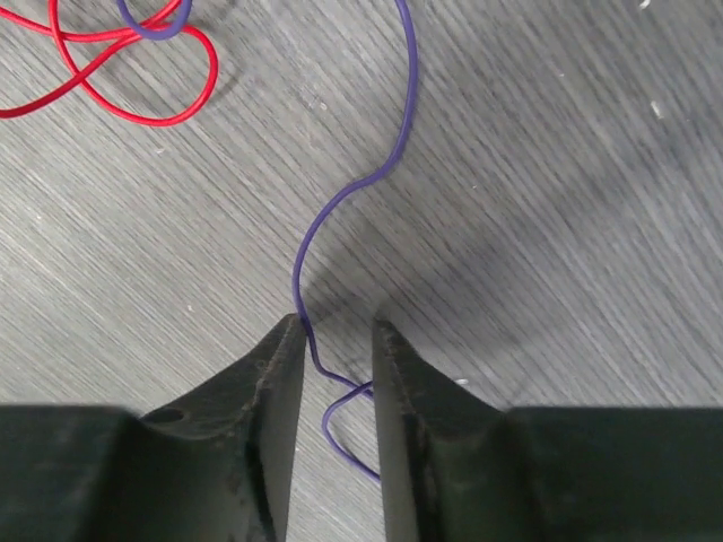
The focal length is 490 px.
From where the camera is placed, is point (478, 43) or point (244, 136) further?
point (244, 136)

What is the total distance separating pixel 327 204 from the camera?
13.4cm

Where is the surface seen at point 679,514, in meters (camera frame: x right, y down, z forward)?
(0.020, 0.015, 0.031)

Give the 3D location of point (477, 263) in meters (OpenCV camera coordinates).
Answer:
(0.031, -0.002, 0.135)

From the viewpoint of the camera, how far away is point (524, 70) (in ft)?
0.36

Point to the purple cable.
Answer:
(363, 182)

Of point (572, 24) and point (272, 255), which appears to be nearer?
point (572, 24)

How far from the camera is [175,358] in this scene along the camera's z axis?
17.6cm

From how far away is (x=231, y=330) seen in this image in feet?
0.54

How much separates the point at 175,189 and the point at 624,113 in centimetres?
11.7

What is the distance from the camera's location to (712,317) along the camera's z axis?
5.13 inches

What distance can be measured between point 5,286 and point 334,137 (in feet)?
0.46

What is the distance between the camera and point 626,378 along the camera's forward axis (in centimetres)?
14.5

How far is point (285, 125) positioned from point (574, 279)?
8.6 cm

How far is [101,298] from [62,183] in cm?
4.3

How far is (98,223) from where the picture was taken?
15.2 centimetres

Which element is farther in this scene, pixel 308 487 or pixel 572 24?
pixel 308 487

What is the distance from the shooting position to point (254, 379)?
0.305ft
